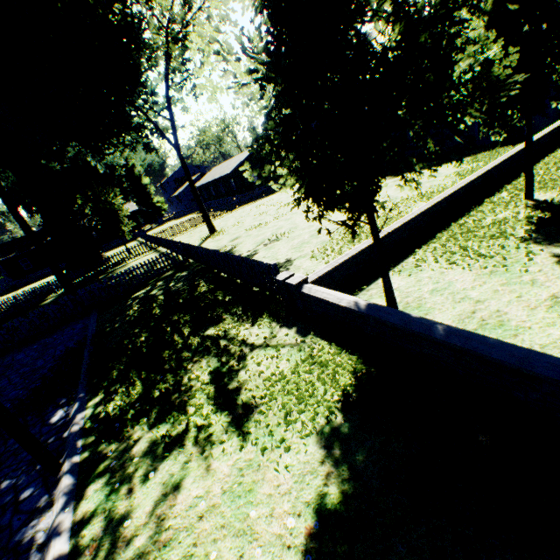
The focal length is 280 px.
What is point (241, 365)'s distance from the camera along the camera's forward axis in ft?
21.1

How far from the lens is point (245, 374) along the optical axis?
6.07m

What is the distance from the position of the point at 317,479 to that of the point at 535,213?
30.6 ft

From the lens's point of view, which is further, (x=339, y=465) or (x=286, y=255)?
(x=286, y=255)

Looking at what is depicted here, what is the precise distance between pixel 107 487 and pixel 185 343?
13.0 feet

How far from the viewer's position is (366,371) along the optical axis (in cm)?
496

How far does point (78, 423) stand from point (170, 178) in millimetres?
69346

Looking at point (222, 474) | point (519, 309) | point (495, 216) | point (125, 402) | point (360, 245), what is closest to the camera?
point (222, 474)

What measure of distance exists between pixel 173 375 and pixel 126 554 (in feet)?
11.5

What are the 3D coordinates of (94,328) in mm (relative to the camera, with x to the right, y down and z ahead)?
(-8210, 2154, 12422)

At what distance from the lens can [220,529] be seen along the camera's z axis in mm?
3547

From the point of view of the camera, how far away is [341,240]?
1146cm

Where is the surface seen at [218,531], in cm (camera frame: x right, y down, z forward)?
(-78, 318, 354)

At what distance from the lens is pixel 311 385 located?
16.7 ft

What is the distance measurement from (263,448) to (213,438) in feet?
3.47

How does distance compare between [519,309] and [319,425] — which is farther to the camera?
[519,309]

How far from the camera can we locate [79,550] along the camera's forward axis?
391 cm

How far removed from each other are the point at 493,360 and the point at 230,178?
144 ft

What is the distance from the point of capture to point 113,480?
478cm

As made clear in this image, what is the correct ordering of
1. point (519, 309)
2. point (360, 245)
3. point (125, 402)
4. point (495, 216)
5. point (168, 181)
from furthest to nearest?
point (168, 181)
point (495, 216)
point (360, 245)
point (125, 402)
point (519, 309)

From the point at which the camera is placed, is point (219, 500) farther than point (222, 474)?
No

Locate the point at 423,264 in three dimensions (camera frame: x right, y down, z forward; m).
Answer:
(3.95, -0.42, 7.69)

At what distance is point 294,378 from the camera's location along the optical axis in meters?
5.43
